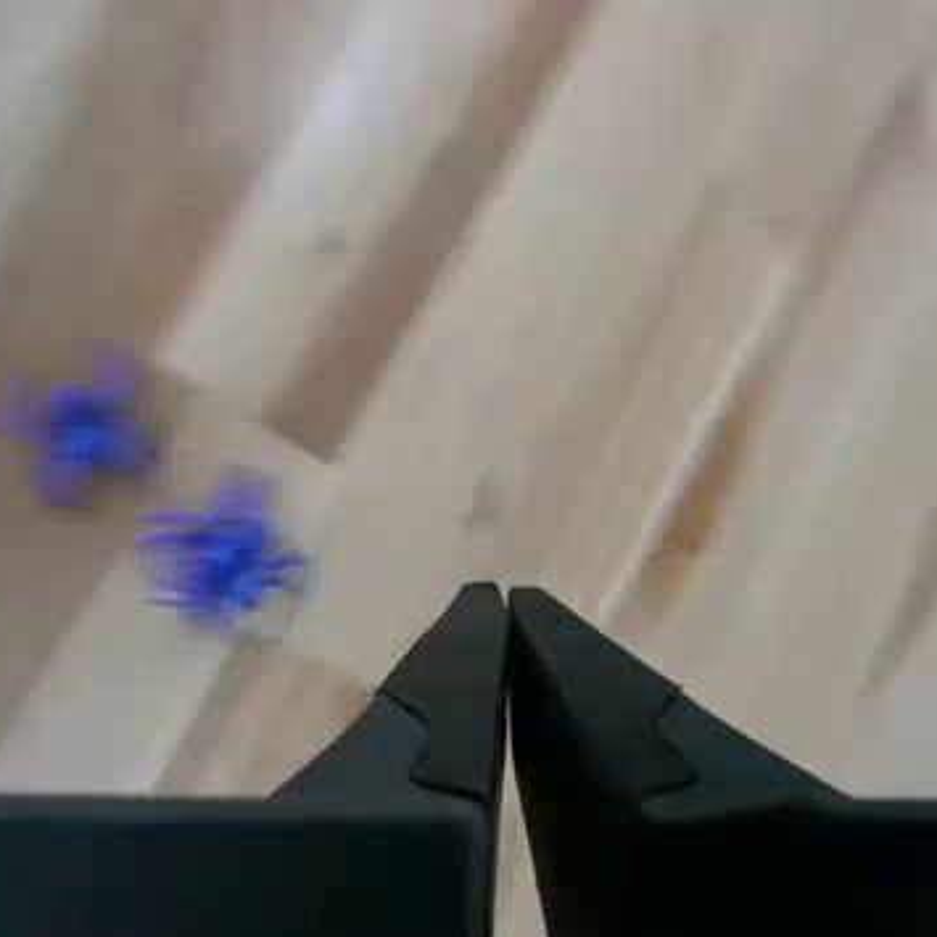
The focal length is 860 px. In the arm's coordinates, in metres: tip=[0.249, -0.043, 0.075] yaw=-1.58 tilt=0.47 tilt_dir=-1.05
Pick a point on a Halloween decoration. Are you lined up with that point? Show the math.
Halloween decoration: at (215, 558)
Where the gripper would land: (321, 526)
Error right in the image ≈ -0.024 m
Error up in the image ≈ -0.005 m
Image right, in the arm's axes = (cos(yaw), sin(yaw)) = (cos(-1.58), sin(-1.58)) = (-0.009, -1.000)
Image up, in the arm's axes = (-sin(yaw), cos(yaw)) = (1.000, -0.009)
Move = error right × image right + error up × image up = -0.024 × (-0.009, -1.000) + (-0.005) × (1.000, -0.009) = (-0.005, 0.024) m
Goal = tip + move = (0.249, -0.043) + (-0.005, 0.024) = (0.244, -0.019) m
Length of the move = √((-0.005)² + 0.024²) = 0.025 m
Lined up (within 0.02 m)? 0.025 ≥ 0.02, so no
